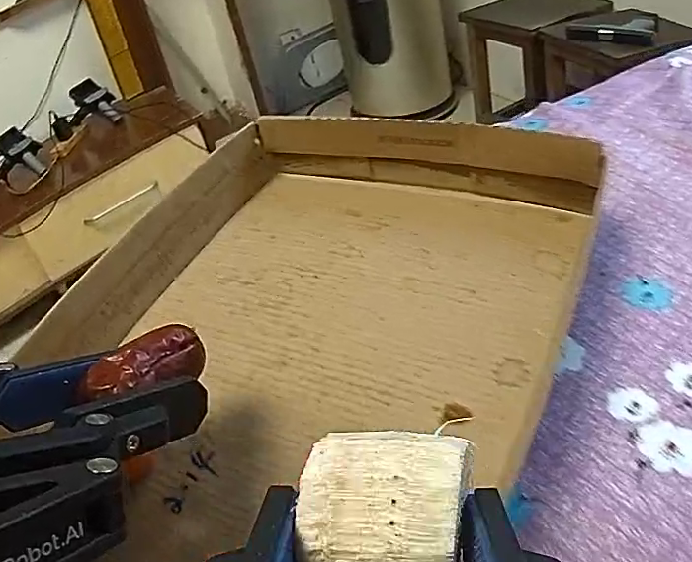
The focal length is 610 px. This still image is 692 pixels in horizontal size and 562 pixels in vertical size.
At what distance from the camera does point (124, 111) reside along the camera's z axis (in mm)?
1809

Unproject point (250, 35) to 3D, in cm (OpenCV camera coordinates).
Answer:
(-33.6, -86.2, 198.8)

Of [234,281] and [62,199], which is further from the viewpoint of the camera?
[62,199]

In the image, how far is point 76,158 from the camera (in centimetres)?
166.4

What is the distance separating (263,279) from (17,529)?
8.13 inches

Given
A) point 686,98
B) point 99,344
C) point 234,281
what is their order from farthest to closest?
point 686,98, point 234,281, point 99,344

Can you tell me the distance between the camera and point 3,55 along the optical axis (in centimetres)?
161.8

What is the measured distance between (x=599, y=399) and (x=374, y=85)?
1.889 m

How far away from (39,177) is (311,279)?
5.321ft

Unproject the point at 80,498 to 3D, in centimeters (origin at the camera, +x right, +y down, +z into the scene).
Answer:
(-5.4, 4.2, 10.8)

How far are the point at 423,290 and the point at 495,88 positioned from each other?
5.823 ft

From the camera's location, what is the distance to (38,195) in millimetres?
1548

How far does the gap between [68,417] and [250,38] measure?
2.064m

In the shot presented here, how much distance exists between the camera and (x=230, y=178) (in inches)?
13.53

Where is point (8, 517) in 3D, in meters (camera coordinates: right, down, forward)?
(-0.063, 0.041, 0.093)

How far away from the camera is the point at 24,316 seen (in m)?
1.602

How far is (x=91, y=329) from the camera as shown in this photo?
0.888 ft

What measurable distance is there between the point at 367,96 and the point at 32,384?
1967mm

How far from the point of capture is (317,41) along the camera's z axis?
2.143m

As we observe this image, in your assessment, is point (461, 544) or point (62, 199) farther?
point (62, 199)

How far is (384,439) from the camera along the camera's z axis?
0.383ft

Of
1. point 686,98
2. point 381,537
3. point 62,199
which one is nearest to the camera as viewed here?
point 381,537

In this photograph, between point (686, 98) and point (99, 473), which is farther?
point (686, 98)
